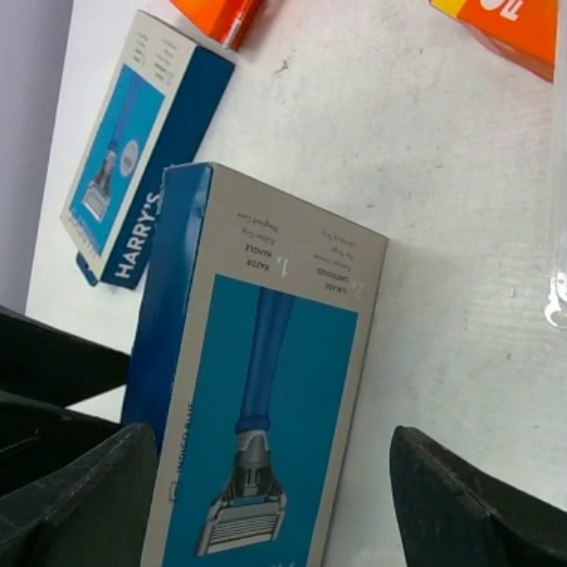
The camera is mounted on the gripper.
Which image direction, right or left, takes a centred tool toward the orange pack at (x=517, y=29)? Right.
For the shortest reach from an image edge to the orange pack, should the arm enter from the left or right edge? Right.
